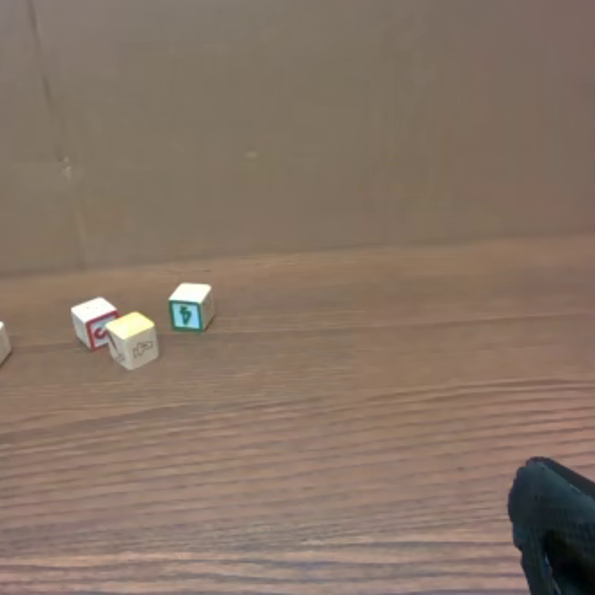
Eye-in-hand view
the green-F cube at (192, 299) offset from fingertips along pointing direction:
359 millimeters
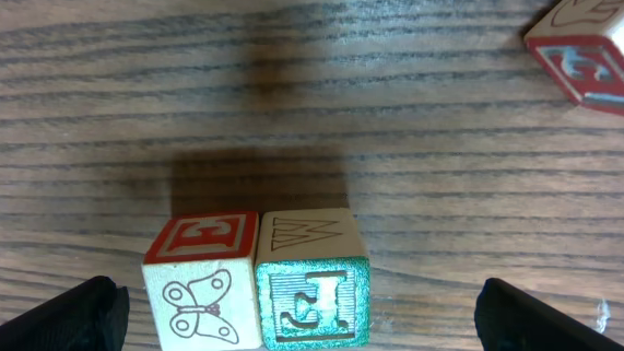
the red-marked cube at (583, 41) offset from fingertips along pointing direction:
16 millimeters
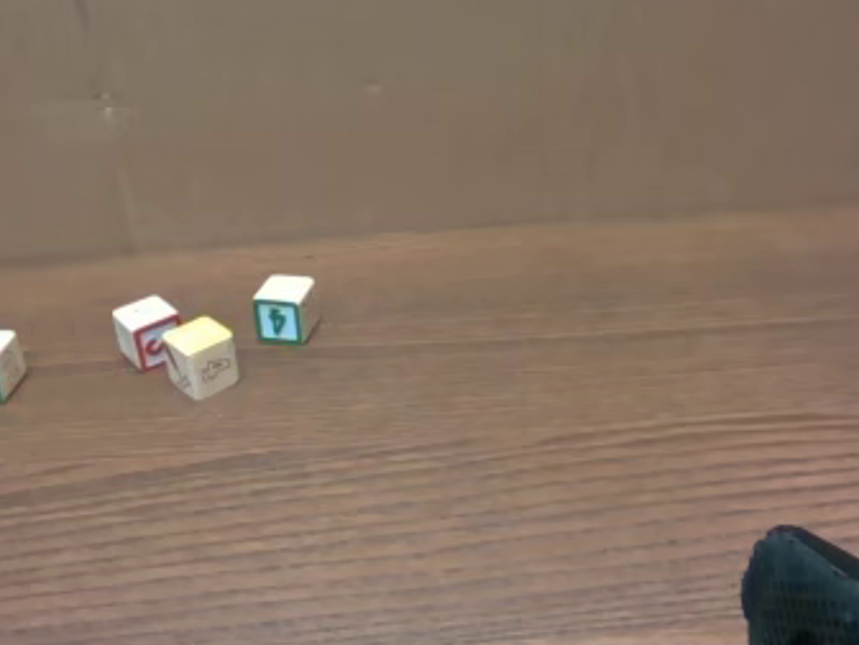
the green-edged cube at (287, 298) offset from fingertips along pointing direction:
365 millimeters
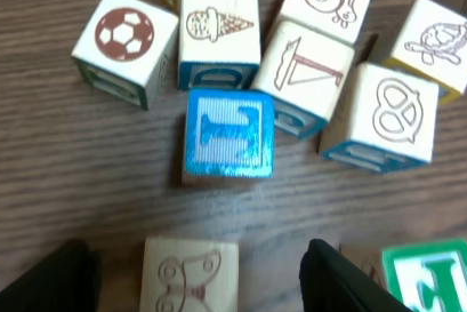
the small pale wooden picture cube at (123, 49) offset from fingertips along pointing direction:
61 millimeters
